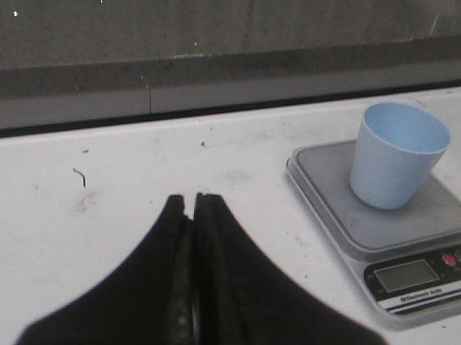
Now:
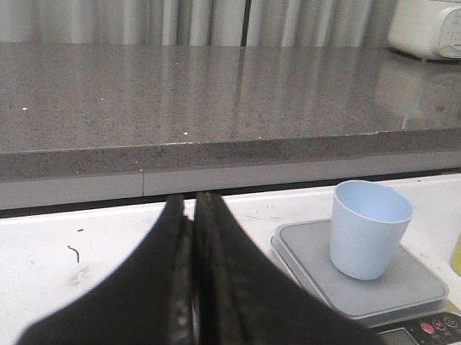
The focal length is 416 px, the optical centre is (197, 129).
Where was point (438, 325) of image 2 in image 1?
[460, 257]
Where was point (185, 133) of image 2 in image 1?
[195, 44]
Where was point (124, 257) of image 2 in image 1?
[132, 180]
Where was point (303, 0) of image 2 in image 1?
out of view
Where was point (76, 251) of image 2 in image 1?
[82, 175]
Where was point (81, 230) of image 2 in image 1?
[86, 151]
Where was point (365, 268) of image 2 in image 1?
[389, 199]
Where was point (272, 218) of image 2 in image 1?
[288, 138]
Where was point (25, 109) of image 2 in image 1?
[16, 14]
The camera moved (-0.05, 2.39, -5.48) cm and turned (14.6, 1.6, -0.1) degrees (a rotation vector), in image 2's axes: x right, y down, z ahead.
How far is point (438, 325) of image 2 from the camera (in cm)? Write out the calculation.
Same point in image 1: (460, 257)
Lens distortion: small
Without the rotation = (460, 257) rotated by (-14.6, -1.6, 0.1) degrees = (474, 383)
Shift in y = 383 − 325 = 58 px
Pixels from centre = 383 − 129 = 254 px
Depth = (focal length × move down − pixels from centre × move ahead) ÷ shift = (416 × 2.39 − 254 × (-5.48)) ÷ 58 = (994.24 − (-1391.92)) ÷ 58 = 2386.16 ÷ 58 = 41.1 cm
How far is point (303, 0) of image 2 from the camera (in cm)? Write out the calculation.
Same point in image 1: out of view, so can't triangulate
Estimated depth ≈ 124.3 cm
